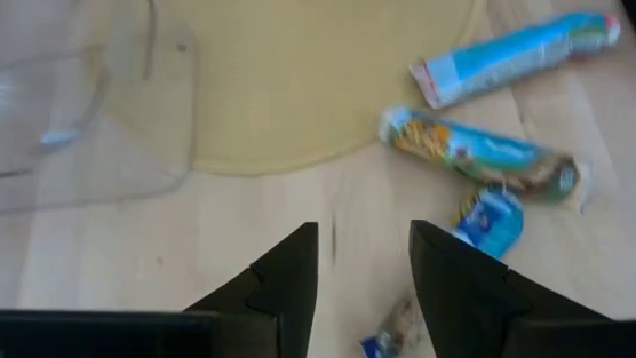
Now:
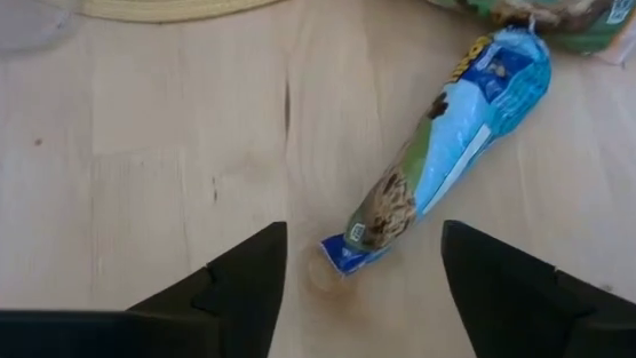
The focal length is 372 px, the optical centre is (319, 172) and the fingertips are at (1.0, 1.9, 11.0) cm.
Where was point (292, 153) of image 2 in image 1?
[338, 275]
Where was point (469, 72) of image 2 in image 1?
[462, 223]
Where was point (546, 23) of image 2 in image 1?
[515, 187]
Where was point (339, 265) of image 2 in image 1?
out of view
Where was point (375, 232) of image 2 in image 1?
[396, 342]
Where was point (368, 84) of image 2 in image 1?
[393, 225]
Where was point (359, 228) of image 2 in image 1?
[386, 336]
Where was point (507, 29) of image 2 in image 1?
[488, 191]
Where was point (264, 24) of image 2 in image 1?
[317, 178]
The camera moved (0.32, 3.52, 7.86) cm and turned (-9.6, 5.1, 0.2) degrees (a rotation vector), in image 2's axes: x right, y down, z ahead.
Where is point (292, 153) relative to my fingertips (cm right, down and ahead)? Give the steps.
Match in image 1: (338, 275)
Lens distortion: small
Corrected for the turn = (338, 275) rotated by (9.6, -5.1, -0.2) degrees = (305, 210)
Parallax in y = 210 - 153 = 57 px
Pixels from centre = 210 - 172 = 38 px
Depth = (focal length * move down - pixels from centre * move ahead) / parallax = (372 * 3.52 - 38 * 7.86) / 57 = (1309.44 - 298.68) / 57 = 1010.76 / 57 = 17.7 cm
Right of the camera = (x - centre x) * depth / focal length = (292 - 319) * 17.7 / 372 = -1.3 cm
Down from the camera = (y - centre y) * depth / focal length = (153 - 172) * 17.7 / 372 = -0.9 cm
From the fingertips = (right, down, depth) - fingertips = (-1.3, -0.9, 17.7) - (1.0, 1.9, 11.0) = (-2.3, -2.8, 6.7) cm
Between the fingers? no
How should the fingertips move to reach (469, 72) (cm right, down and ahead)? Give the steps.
Match in image 1: (462, 223)
Lens distortion: small
Corrected for the turn = (462, 223) rotated by (9.6, -5.1, -0.2) degrees = (424, 159)
Parallax in y = 159 - 72 = 87 px
Pixels from centre = 159 - 172 = -13 px
Depth = (focal length * move down - pixels from centre * move ahead) / parallax = (372 * 3.52 - (-13) * 7.86) / 87 = (1309.44 - (-102.18)) / 87 = 1411.62 / 87 = 16.2 cm
Right of the camera = (x - centre x) * depth / focal length = (469 - 319) * 16.2 / 372 = 6.5 cm
Down from the camera = (y - centre y) * depth / focal length = (72 - 172) * 16.2 / 372 = -4.4 cm
From the fingertips = (right, down, depth) - fingertips = (6.5, -4.4, 16.2) - (1.0, 1.9, 11.0) = (5.5, -6.3, 5.2) cm
Between the fingers? no
